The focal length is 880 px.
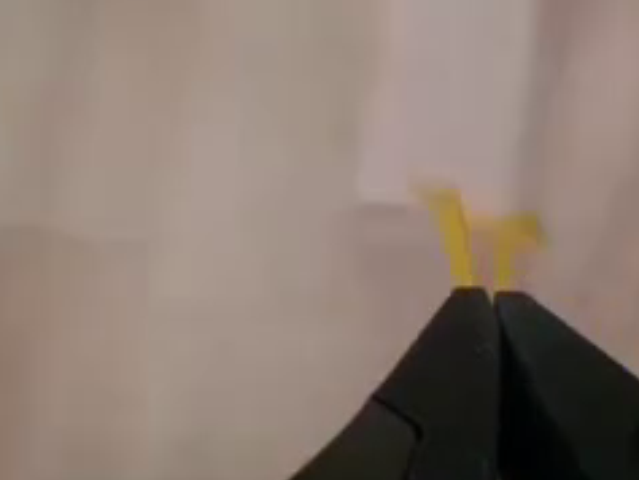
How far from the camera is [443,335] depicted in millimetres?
91

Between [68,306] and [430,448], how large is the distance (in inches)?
6.75

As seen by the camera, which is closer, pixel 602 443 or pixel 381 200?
pixel 602 443

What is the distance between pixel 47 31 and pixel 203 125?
5.1 cm

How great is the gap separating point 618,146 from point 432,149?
4.9cm

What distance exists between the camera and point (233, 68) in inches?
9.23

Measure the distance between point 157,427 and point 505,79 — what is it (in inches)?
4.89

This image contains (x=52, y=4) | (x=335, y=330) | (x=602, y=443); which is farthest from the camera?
(x=52, y=4)

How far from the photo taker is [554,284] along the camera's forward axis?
21.5 centimetres

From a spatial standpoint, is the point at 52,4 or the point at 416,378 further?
the point at 52,4

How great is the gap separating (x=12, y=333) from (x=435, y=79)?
124mm

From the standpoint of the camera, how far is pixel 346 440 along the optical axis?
7.0 centimetres

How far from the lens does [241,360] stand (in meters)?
0.218

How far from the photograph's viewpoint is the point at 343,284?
220mm

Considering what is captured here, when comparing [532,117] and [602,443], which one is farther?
[532,117]

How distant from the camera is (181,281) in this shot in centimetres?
22.3

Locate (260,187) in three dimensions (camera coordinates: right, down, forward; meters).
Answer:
(-0.014, -0.014, 0.227)

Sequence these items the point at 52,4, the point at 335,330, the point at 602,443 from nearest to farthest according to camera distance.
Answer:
the point at 602,443
the point at 335,330
the point at 52,4

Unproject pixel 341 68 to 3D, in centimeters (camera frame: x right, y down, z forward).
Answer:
(0.6, -4.6, 23.2)

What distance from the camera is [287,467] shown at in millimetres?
212

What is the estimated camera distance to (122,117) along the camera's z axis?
0.766 feet

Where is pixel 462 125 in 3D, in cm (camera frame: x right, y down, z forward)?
(3.8, -3.0, 22.6)
